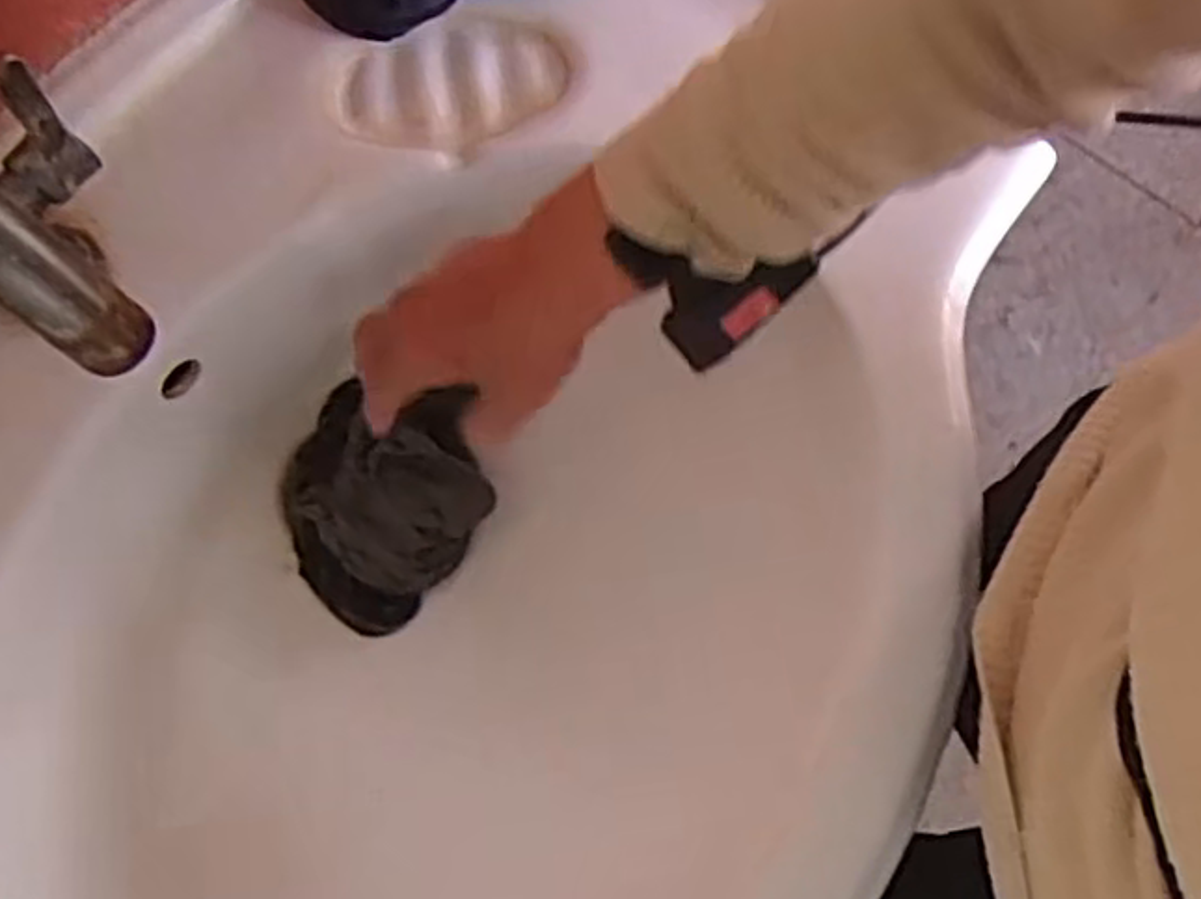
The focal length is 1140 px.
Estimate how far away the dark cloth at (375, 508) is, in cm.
59.8
